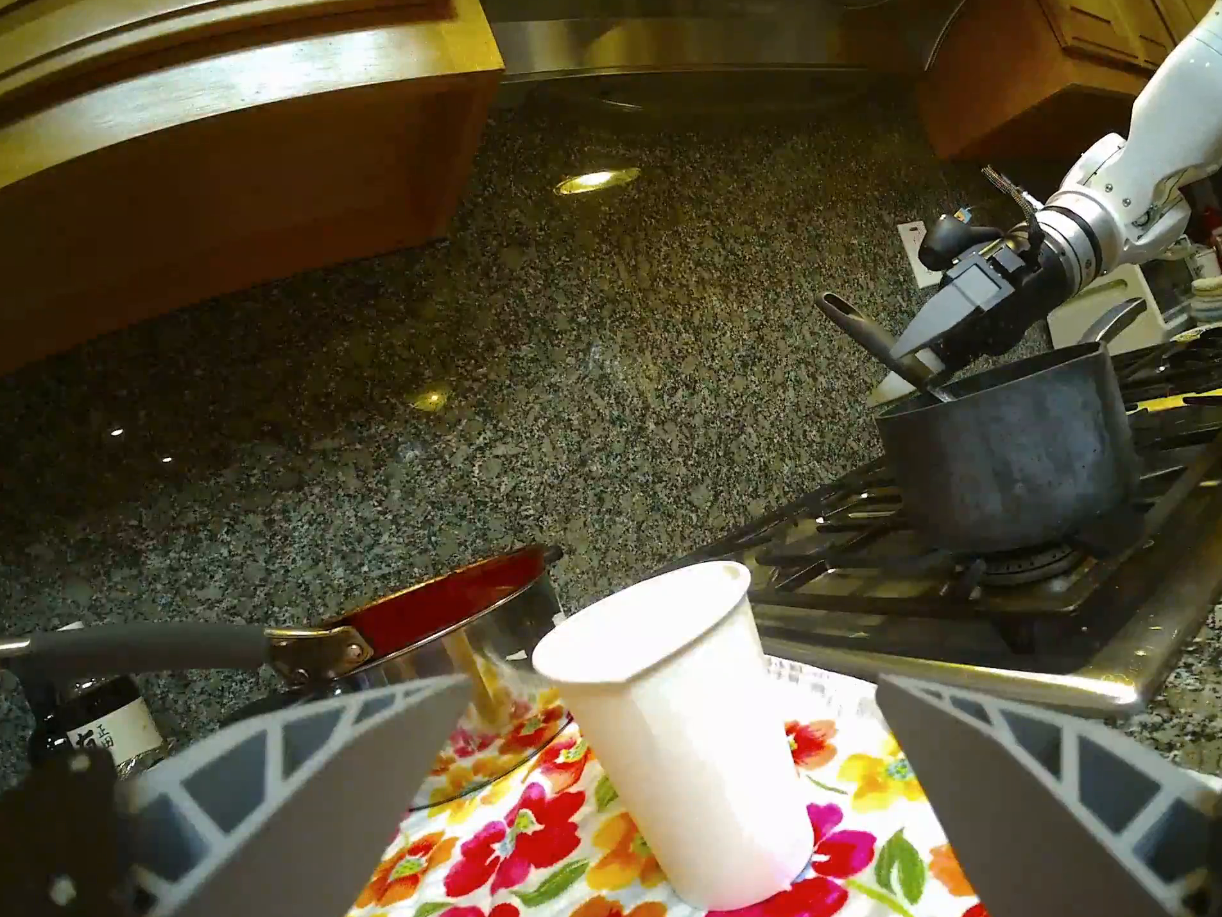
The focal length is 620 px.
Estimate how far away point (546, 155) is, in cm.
72.0
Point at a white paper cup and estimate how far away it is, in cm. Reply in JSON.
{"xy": [657, 670], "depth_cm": 18.3}
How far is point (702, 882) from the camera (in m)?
0.212
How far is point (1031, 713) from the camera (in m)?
0.080
